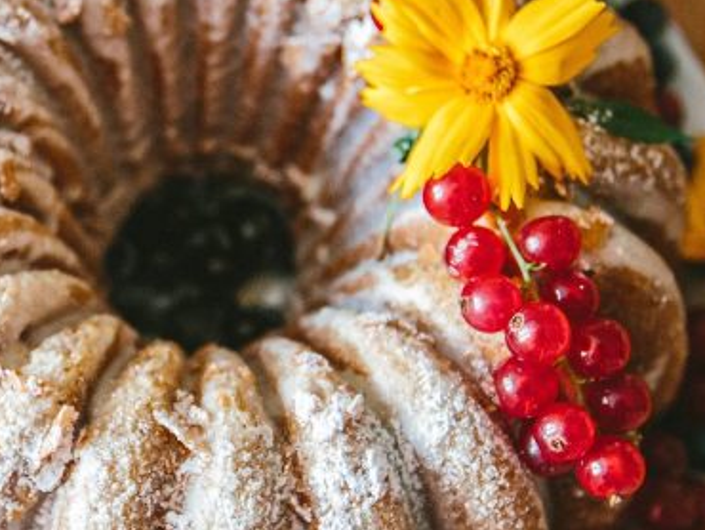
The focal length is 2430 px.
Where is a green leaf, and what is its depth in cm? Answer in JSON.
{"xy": [625, 121], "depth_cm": 59.7}
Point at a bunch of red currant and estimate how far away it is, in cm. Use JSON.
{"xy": [545, 336], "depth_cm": 54.5}
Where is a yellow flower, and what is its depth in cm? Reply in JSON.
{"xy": [484, 75], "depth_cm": 56.3}
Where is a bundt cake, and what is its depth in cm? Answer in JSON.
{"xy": [23, 332], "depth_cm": 59.0}
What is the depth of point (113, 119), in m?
0.65
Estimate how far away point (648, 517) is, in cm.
60.8
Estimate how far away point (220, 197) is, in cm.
67.6
